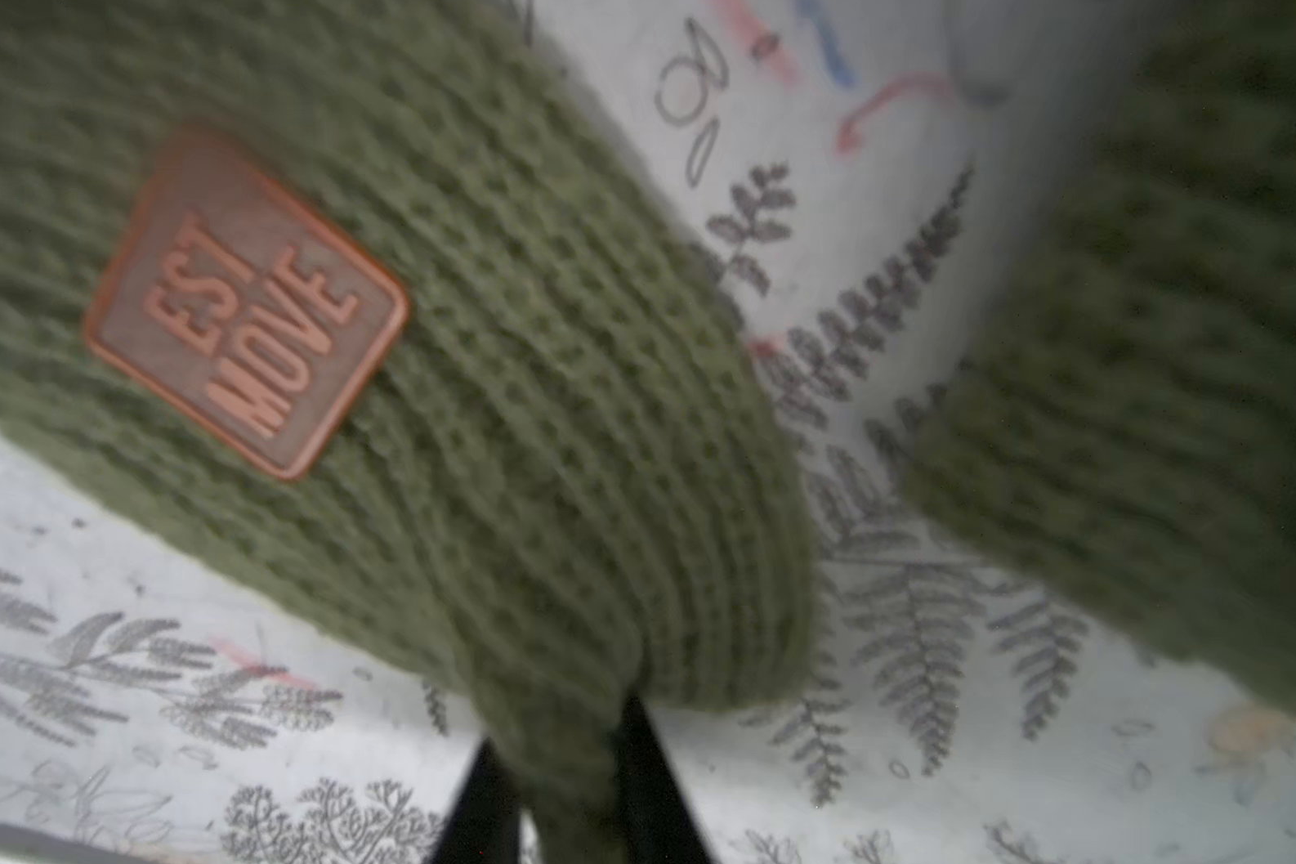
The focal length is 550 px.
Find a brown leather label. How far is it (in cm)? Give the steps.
Pixel: (244, 309)
Edge pixels: (172, 403), (308, 207)
Span in pixels = √((308 − 172)² + (403 − 207)²) = 239 px
Real span ≈ 2.9 cm
Distance from the camera = focal length × real span / span in pixels = 550 × 2.9 / 239 = 6.7 cm
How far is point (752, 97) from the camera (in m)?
0.063
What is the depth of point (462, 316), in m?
0.066
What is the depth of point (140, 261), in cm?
6.1
